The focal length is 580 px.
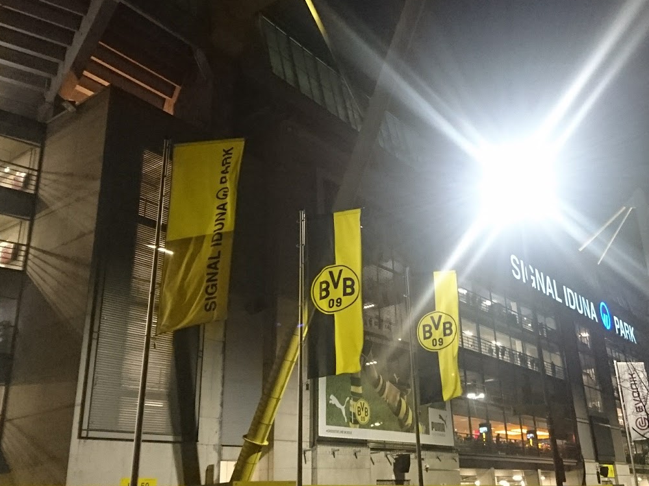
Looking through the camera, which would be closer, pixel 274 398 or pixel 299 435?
pixel 299 435

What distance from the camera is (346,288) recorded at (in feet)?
51.7

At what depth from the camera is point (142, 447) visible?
68.3ft

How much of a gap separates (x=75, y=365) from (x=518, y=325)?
1330 inches

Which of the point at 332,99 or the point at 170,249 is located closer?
the point at 170,249

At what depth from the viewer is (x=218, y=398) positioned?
76.7 feet

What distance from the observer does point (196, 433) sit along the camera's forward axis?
22.1 m

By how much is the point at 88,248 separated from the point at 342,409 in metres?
12.4

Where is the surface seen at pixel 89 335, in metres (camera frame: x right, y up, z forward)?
(-7.81, -3.15, 20.79)

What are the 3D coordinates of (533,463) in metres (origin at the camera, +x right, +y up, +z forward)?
(15.35, -16.24, 40.40)

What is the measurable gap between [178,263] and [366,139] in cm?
958

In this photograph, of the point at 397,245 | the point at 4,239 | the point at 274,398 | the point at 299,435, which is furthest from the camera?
the point at 397,245

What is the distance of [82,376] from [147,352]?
759cm

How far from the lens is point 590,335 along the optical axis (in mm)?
54839

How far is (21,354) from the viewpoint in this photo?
22.6 m

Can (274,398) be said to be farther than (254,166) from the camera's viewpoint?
No

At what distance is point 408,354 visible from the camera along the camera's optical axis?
3029 centimetres

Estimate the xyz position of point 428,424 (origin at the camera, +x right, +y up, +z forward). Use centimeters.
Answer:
(566, -982, 3062)

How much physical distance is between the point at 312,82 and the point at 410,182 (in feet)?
28.9

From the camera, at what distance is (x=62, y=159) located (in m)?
25.0

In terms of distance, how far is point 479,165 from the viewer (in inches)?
1653

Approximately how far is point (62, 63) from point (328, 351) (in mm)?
17678

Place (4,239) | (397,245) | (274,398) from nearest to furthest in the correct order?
1. (274,398)
2. (4,239)
3. (397,245)
